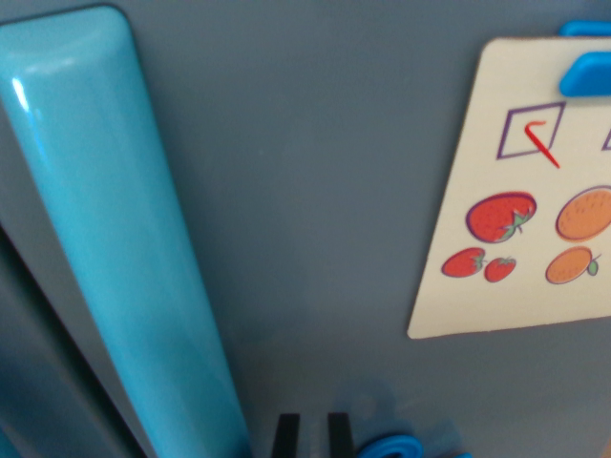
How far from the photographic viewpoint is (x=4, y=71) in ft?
0.27

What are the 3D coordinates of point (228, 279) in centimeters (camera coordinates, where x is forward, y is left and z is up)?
(12.1, 1.7, -0.9)

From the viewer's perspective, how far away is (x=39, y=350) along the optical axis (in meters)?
0.11

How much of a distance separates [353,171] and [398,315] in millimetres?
43

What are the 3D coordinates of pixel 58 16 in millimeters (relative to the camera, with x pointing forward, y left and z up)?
(88, 37, 33)

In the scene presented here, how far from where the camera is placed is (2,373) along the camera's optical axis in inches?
4.57

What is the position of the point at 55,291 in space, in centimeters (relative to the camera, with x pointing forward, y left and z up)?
(11.2, 4.8, -1.1)

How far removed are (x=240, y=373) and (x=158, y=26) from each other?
0.263ft

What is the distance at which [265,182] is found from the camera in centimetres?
11.0

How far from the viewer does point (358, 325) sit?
13.7 cm

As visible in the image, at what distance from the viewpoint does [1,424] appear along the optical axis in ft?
0.41

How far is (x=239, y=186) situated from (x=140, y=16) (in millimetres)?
34

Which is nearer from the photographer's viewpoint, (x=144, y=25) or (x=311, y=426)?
(x=144, y=25)

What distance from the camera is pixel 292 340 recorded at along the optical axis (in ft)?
0.44

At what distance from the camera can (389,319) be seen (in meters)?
0.14

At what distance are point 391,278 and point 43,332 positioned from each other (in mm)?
72

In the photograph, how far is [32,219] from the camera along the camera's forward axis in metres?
0.10

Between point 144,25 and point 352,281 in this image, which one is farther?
point 352,281

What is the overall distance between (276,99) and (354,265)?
4.2cm

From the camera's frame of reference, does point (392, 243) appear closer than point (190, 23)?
No
